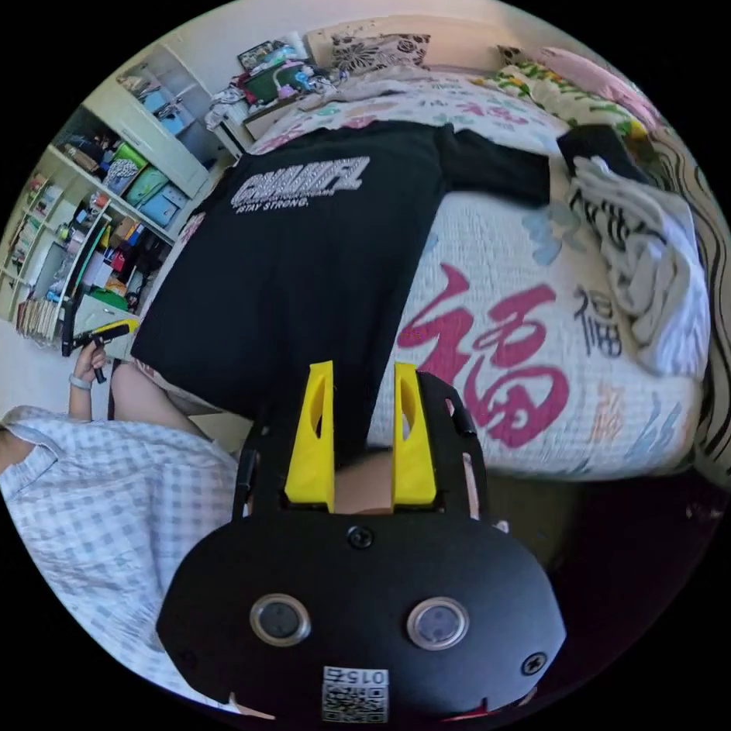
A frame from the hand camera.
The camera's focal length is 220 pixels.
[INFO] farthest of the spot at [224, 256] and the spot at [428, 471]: The spot at [224, 256]
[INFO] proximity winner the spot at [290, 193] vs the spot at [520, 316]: The spot at [520, 316]
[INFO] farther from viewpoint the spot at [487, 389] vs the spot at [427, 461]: The spot at [487, 389]
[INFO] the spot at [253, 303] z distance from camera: 314 mm
